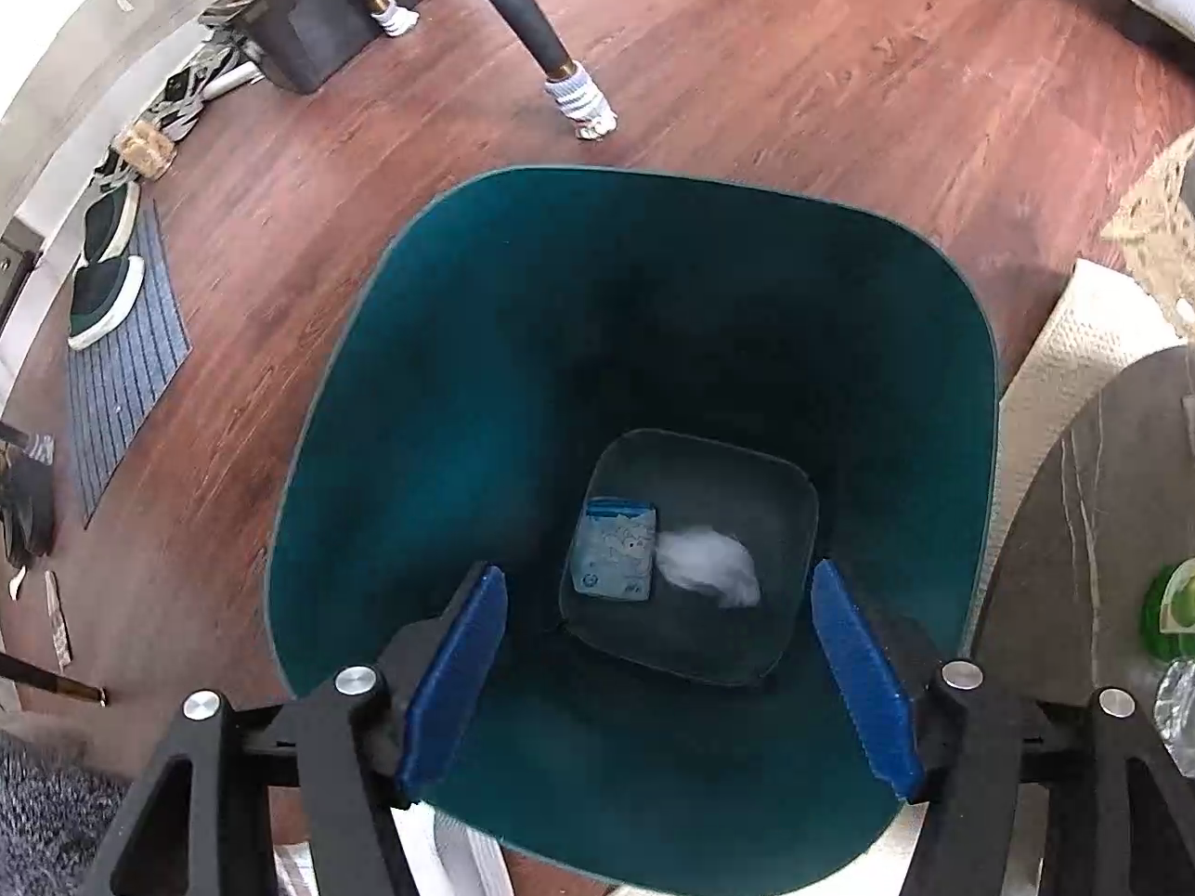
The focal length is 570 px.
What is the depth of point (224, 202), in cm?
69.1
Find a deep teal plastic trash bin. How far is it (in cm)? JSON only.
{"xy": [437, 383], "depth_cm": 25.1}
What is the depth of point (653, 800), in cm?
17.7
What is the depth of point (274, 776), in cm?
5.7
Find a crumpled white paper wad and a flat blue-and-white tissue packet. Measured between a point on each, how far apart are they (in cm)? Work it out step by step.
Crumpled white paper wad: at (711, 564), depth ≈ 39.9 cm
Flat blue-and-white tissue packet: at (616, 548), depth ≈ 41.1 cm
Gap in the image plane ≈ 7.0 cm
Depth gap = 41.1 - 39.9 = 1.2 cm
Total distance = sqrt(gap in the image plane^2 + depth gap^2) = sqrt(7.0^2 + 1.2^2) = 7.1 cm
